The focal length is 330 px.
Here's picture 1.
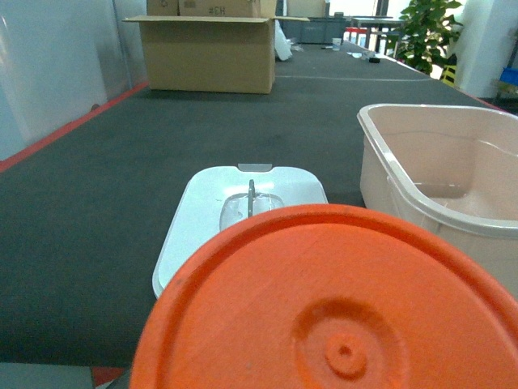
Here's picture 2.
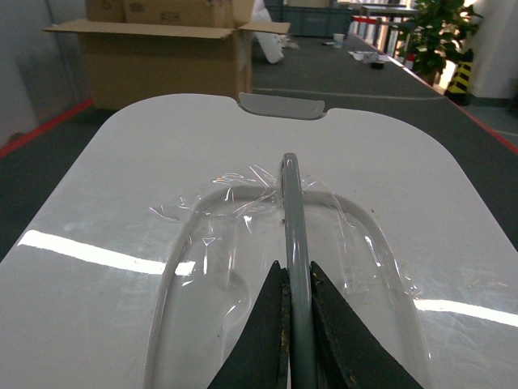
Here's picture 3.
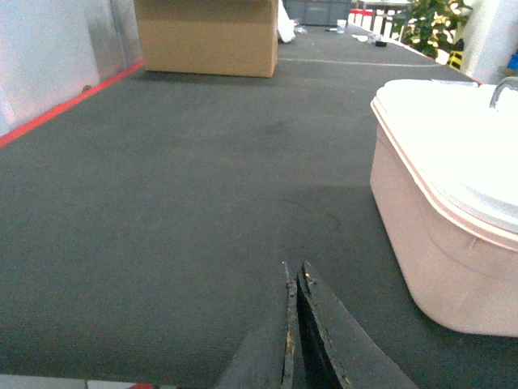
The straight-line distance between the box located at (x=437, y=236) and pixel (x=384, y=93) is 227 mm.
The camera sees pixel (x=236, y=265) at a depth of 385 mm.
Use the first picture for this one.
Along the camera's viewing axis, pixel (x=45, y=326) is 344 mm out.
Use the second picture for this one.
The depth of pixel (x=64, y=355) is 109 mm.
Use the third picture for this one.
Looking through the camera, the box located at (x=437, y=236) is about 269 mm away.
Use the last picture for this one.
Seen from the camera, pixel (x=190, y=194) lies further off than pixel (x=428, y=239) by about 223 mm.
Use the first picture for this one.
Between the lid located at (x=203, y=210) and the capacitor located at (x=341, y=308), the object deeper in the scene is the lid.
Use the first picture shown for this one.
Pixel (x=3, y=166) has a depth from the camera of 685 mm.
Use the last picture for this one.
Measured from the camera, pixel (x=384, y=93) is 419 mm away.
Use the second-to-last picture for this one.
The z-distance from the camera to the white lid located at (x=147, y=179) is 174 mm.
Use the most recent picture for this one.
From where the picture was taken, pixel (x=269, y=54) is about 1103 mm away.
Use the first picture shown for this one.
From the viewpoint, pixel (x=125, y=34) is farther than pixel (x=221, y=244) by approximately 1148 mm.
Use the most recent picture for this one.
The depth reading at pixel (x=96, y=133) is 699 mm.
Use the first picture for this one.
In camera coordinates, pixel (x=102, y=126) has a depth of 888 mm.
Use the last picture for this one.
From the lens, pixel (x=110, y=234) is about 425 mm away.
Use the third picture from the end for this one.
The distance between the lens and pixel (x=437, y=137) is 527 mm.
